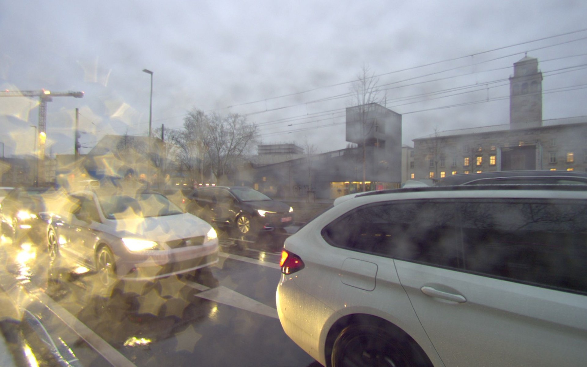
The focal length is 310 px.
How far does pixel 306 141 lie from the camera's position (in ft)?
86.6

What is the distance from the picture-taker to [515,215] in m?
1.67

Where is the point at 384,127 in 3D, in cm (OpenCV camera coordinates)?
(1407, -781, 4499)

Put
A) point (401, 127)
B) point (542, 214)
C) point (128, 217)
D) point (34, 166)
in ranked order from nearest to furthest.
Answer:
point (542, 214)
point (128, 217)
point (34, 166)
point (401, 127)

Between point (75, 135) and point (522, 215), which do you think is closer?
point (522, 215)

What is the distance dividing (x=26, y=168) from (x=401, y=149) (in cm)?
5587

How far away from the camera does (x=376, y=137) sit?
42987mm

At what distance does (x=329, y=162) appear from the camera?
47.5 meters

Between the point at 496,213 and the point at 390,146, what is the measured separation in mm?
47311

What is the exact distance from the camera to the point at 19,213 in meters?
9.22

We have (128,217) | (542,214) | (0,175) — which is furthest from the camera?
(0,175)

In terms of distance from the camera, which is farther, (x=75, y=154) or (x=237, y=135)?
(x=237, y=135)

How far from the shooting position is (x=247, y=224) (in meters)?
9.02

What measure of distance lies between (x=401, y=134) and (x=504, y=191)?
2019 inches

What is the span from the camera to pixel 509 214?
1.69 metres

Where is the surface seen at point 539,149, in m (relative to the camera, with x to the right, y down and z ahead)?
(35.45, -4.53, 43.24)

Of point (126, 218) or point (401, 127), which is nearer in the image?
point (126, 218)

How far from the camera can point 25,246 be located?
29.7 feet

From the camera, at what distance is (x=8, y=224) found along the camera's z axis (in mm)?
9301

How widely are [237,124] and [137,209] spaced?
75325 mm

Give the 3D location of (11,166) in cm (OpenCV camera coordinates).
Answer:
(-4509, -256, 4952)

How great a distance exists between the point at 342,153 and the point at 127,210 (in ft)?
136

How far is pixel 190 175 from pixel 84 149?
3156 centimetres
